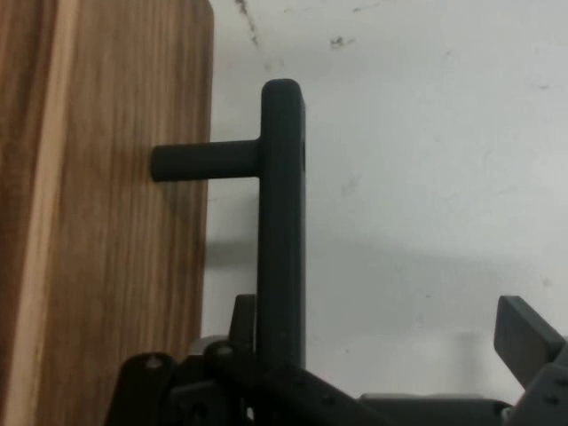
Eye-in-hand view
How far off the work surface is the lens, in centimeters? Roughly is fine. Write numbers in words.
twenty-four centimetres
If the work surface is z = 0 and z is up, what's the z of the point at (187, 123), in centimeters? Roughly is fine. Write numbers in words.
three centimetres
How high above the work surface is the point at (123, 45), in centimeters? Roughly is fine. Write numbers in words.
ten centimetres
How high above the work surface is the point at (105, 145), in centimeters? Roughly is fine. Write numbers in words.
ten centimetres
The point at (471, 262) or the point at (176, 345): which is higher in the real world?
the point at (176, 345)
